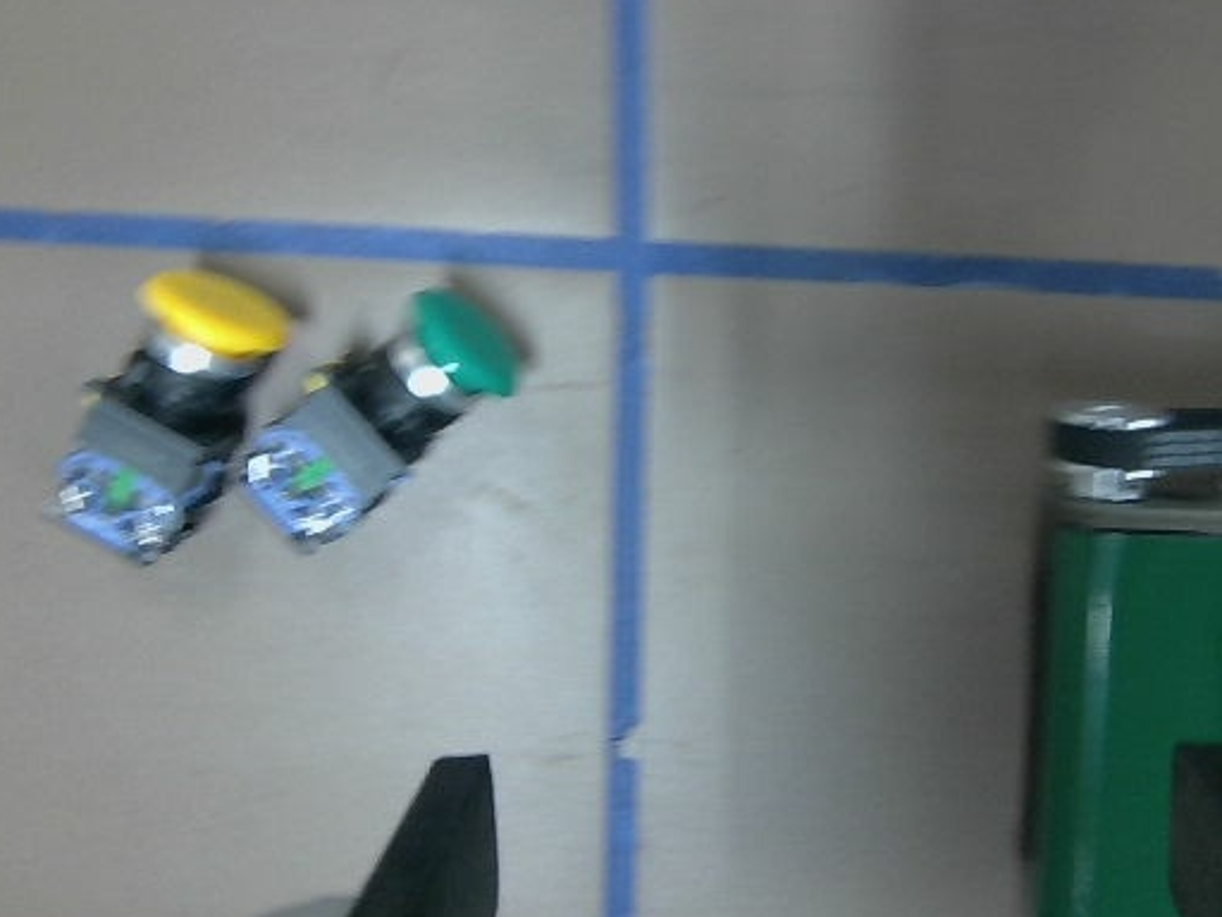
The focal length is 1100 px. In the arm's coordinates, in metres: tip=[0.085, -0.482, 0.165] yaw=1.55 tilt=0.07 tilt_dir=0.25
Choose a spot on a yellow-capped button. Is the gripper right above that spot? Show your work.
Yellow-capped button: at (213, 311)
Spot straight below the gripper: (764, 454)
Error right in the image ≈ -0.162 m
Error up in the image ≈ 0.049 m
Image right, in the arm's axes = (cos(yaw), sin(yaw)) = (cos(1.55), sin(1.55)) = (0.021, 1.000)
Image up, in the arm's axes = (-sin(yaw), cos(yaw)) = (-1.000, 0.021)
Move = error right * image right + error up * image up = -0.162 * (0.021, 1.000) + 0.049 * (-1.000, 0.021) = (-0.052, -0.161) m
Goal = tip + move = (0.085, -0.482) + (-0.052, -0.161) = (0.033, -0.643) m
Length of the move = sqrt((-0.052)^2 + (-0.161)^2) = 0.169 m
Lined up (within 0.02 m)? 0.169 >= 0.02, so no
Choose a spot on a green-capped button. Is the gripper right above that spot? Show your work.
Green-capped button: at (461, 342)
Spot straight below the gripper: (764, 454)
Error right in the image ≈ -0.090 m
Error up in the image ≈ 0.039 m
Image right, in the arm's axes = (cos(yaw), sin(yaw)) = (cos(1.55), sin(1.55)) = (0.021, 1.000)
Image up, in the arm's axes = (-sin(yaw), cos(yaw)) = (-1.000, 0.021)
Move = error right * image right + error up * image up = -0.090 * (0.021, 1.000) + 0.039 * (-1.000, 0.021) = (-0.041, -0.089) m
Goal = tip + move = (0.085, -0.482) + (-0.041, -0.089) = (0.044, -0.571) m
Length of the move = sqrt((-0.041)^2 + (-0.089)^2) = 0.098 m
Lined up (within 0.02 m)? 0.098 >= 0.02, so no
